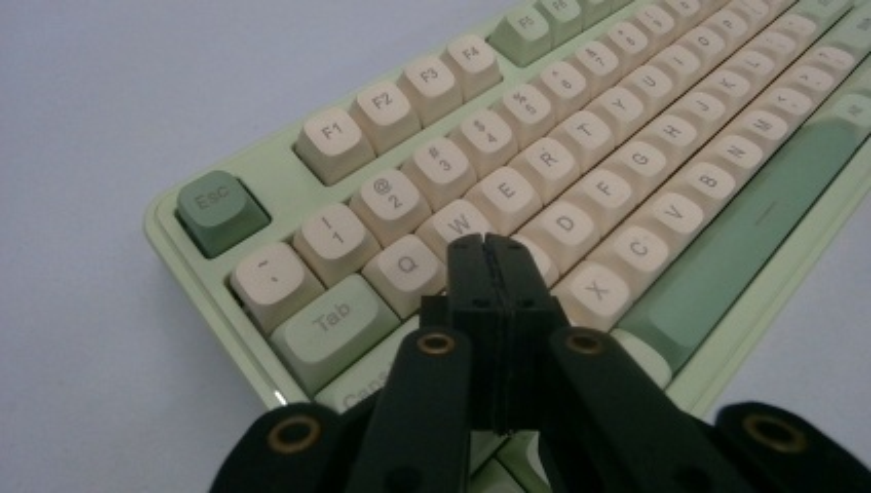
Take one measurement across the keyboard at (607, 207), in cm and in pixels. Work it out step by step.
Real span ≈ 21.7 cm
Edge pixels: (150, 207), (855, 207)
Span in the image = 855 - 150 = 705 px
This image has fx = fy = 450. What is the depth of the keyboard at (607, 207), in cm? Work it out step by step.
Depth = focal length × real span / span in the image = 450 × 21.7 / 705 = 13.9 cm
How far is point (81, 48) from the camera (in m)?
0.201
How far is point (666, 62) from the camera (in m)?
0.162
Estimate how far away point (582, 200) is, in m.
0.130
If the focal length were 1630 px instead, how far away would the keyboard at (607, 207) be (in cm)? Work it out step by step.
Depth = focal length × real span / span in the image = 1630 × 21.7 / 705 = 50.2 cm
